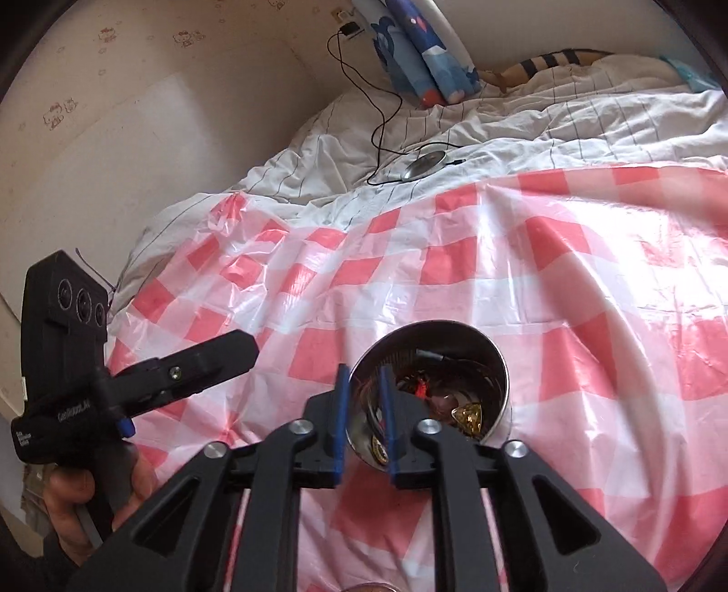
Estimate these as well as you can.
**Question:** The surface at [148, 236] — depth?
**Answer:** 0.383 m

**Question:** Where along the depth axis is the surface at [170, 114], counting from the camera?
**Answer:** 0.533 m

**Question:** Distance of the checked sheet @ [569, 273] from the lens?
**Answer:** 0.162 m

